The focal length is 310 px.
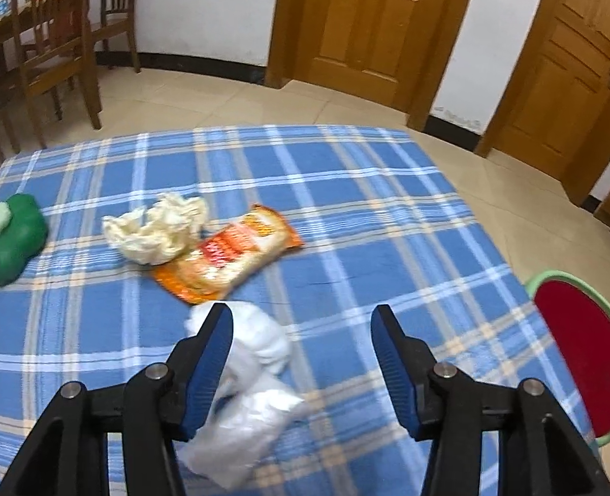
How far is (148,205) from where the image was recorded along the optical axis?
0.248 meters

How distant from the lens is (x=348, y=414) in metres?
0.169

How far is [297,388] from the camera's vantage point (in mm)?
176

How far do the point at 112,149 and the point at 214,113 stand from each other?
1300 millimetres

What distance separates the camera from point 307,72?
5.824ft

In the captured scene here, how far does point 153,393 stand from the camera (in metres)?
0.066

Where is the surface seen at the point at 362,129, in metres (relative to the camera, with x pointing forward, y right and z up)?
(0.388, 0.076, 0.156)

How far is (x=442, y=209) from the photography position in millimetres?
309

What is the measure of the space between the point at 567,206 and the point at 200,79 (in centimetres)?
257.5

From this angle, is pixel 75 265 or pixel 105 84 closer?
pixel 75 265

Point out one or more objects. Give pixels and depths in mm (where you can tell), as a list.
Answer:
- crumpled yellowish wrapper (157, 229): 186 mm
- green flower-shaped container (7, 240)
- crumpled white plastic wrapper (254, 392): 148 mm
- blue plaid table (360, 209): 285 mm
- orange snack packet (228, 257): 204 mm

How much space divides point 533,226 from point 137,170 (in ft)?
5.525

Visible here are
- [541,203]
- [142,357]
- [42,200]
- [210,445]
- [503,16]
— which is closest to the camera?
[210,445]

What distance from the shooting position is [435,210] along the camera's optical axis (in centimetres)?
30.6

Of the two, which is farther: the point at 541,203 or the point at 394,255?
the point at 541,203

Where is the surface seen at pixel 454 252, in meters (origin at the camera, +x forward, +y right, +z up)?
(0.268, 0.139, -0.006)

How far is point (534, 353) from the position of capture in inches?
8.12

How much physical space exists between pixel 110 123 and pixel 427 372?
1717mm
